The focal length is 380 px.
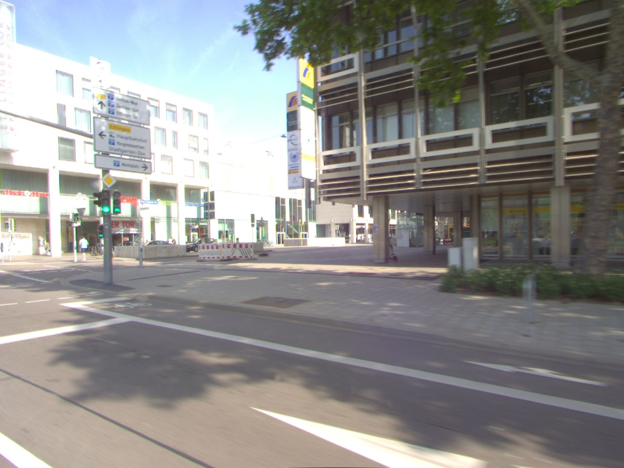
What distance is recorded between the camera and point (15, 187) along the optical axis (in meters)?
44.0

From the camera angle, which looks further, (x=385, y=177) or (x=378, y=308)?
(x=385, y=177)

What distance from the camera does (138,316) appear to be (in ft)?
26.7

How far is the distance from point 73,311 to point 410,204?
18.5 meters

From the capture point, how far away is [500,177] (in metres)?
14.6

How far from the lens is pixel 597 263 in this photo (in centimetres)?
884

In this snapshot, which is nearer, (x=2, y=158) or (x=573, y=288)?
(x=573, y=288)

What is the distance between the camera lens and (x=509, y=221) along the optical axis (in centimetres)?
1739

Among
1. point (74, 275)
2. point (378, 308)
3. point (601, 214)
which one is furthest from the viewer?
point (74, 275)

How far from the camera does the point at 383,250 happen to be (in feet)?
58.9

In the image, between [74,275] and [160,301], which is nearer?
[160,301]

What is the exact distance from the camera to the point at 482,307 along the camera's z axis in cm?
776

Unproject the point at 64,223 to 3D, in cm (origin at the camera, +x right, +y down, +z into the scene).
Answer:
(-3277, -135, 5305)

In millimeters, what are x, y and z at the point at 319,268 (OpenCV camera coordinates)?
(347, 1459, 16807)

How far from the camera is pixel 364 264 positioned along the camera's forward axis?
18087 mm

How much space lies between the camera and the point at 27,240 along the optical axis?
153 ft

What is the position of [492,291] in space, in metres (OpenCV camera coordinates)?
(4.57, 1.40, 9.41)

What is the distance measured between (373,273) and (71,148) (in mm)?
44164

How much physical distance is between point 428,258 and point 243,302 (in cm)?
1406

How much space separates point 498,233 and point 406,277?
7.33m

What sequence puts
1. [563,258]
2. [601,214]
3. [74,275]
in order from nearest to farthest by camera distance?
[601,214] < [563,258] < [74,275]

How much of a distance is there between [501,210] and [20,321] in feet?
57.9

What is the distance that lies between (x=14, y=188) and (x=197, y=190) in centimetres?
2285
